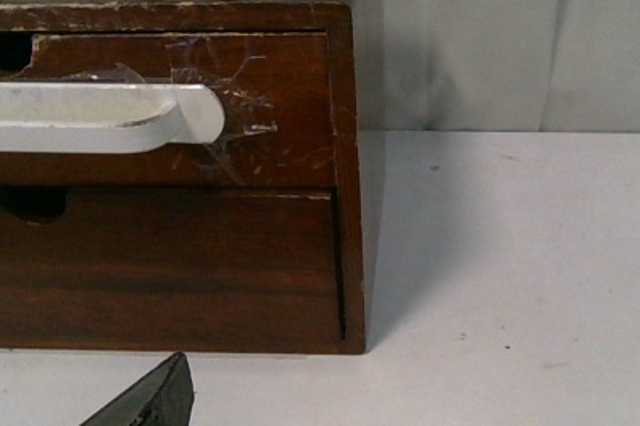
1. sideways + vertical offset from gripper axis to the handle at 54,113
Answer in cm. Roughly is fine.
17 left and 4 down
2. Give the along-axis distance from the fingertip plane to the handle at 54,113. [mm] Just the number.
212
